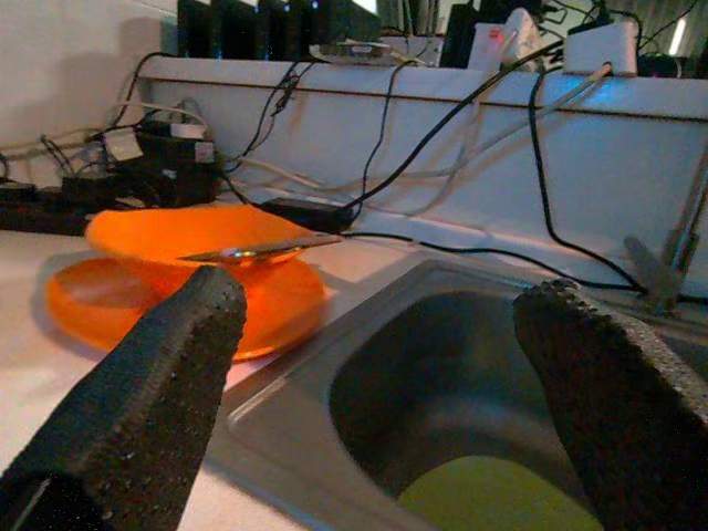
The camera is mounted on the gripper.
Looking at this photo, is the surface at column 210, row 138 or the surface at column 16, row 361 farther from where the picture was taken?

The surface at column 210, row 138.

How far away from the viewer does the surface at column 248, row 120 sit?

Approx. 29.1 inches.

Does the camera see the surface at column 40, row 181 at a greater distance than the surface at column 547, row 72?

Yes.

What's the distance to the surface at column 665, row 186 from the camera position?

Approx. 18.7 inches.

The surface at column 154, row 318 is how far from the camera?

Approx. 3.0 inches.

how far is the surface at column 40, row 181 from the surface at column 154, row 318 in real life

Approx. 32.6 inches.

